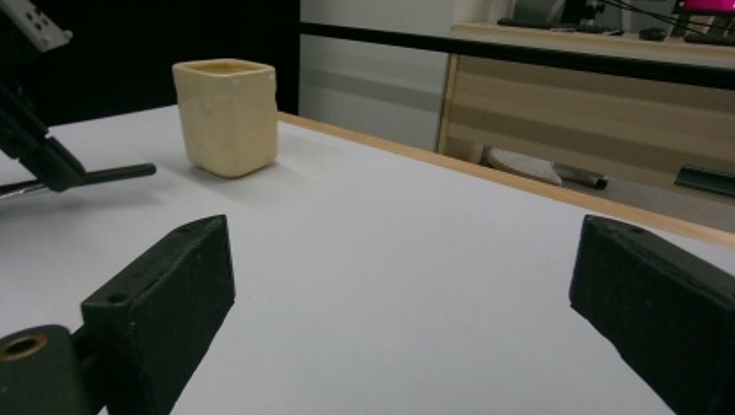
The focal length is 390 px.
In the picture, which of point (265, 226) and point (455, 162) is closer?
point (265, 226)

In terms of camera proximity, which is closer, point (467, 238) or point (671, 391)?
point (671, 391)

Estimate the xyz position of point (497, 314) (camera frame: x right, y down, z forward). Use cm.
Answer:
(8.6, 7.0, 25.2)

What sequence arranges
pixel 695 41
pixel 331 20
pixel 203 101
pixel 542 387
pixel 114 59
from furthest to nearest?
1. pixel 331 20
2. pixel 695 41
3. pixel 114 59
4. pixel 203 101
5. pixel 542 387

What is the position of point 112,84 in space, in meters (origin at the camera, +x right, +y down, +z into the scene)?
(-0.674, -0.327, 1.012)

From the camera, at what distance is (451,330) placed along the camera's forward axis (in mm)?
239

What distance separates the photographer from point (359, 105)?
5.633 feet

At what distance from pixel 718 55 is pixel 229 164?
1.270m

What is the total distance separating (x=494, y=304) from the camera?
0.262 meters

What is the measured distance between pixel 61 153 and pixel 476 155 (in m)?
1.878

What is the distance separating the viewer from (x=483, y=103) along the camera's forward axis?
1.464m

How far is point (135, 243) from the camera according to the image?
299mm

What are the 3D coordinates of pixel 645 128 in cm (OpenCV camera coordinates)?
(87.3, -24.9, 120.4)

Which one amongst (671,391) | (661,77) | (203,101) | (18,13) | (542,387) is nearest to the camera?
(671,391)

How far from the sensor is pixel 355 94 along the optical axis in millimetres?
1703

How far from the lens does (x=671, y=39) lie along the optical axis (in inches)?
47.32

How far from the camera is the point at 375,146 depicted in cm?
59.9

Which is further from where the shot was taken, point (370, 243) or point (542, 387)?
point (370, 243)

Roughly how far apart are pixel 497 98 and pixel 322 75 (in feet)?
2.596

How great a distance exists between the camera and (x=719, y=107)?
1.083 metres

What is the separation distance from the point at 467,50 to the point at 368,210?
0.906m

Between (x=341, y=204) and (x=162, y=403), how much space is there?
313mm

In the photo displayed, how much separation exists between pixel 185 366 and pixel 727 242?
0.527 meters
